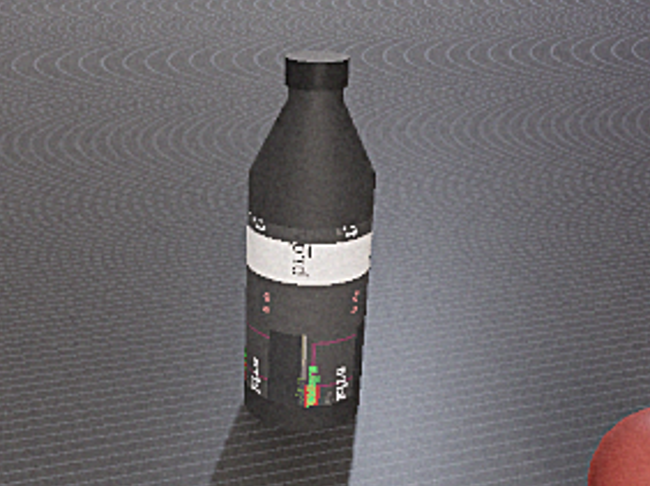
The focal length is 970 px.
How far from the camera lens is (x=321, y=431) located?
495 millimetres

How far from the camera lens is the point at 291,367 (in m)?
0.482

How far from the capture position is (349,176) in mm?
457

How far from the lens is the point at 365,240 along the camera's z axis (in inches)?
18.71

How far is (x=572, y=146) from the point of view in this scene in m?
1.064

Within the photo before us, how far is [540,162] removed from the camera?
1.000m

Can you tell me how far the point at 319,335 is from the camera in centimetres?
47.6

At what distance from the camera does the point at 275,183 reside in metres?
0.455
